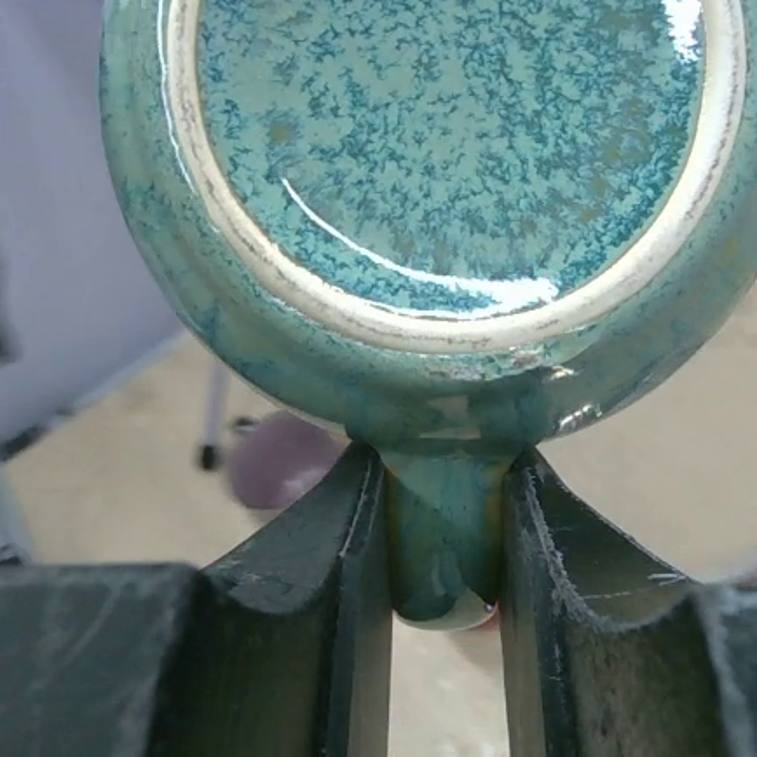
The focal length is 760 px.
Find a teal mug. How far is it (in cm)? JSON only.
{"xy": [454, 119], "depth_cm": 9.8}
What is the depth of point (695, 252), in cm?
9.9
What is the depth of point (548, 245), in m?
0.097
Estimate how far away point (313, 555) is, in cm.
8.1
